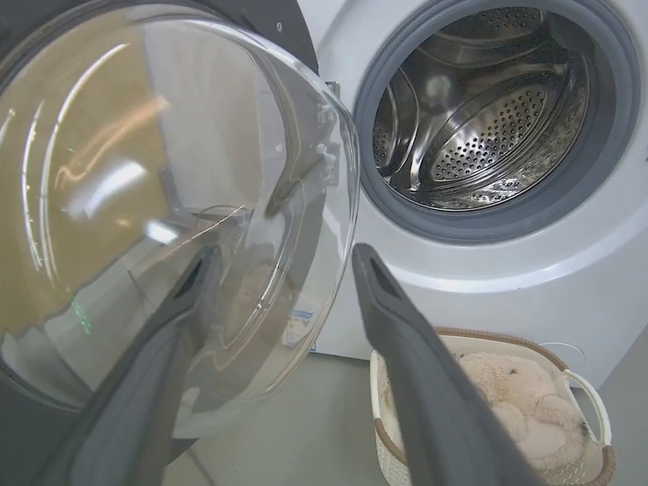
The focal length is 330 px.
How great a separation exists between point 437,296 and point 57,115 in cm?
55.2

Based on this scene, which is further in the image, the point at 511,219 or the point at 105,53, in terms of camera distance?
the point at 511,219

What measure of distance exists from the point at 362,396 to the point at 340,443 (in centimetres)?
10.1

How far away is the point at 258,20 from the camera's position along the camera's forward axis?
25.8cm

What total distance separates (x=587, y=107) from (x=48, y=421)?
63.9cm

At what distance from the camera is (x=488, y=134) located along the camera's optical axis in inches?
31.03

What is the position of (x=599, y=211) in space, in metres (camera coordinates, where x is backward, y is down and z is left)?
(-0.475, -0.043, -0.380)

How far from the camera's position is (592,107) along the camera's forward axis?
43.5cm

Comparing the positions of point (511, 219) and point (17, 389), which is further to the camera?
point (511, 219)

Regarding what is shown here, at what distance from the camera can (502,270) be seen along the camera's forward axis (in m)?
0.544

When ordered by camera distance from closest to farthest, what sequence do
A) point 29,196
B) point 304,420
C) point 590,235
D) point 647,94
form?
point 29,196 → point 647,94 → point 590,235 → point 304,420

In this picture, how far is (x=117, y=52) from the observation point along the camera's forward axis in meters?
0.163

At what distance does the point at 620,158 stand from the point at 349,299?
1.407ft

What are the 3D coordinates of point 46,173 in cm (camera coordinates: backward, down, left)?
(-15.1, -3.5, 14.0)

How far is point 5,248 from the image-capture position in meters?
0.146

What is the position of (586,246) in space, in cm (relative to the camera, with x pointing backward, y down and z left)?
(-50.3, 0.4, -38.1)

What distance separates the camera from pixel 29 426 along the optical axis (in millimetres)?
174

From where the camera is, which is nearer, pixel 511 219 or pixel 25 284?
pixel 25 284

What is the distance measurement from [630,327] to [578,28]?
46.0cm

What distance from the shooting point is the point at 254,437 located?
0.587 meters

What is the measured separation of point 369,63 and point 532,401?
51.9 centimetres

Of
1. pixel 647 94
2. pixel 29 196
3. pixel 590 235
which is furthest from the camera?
pixel 590 235

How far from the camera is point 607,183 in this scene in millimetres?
454
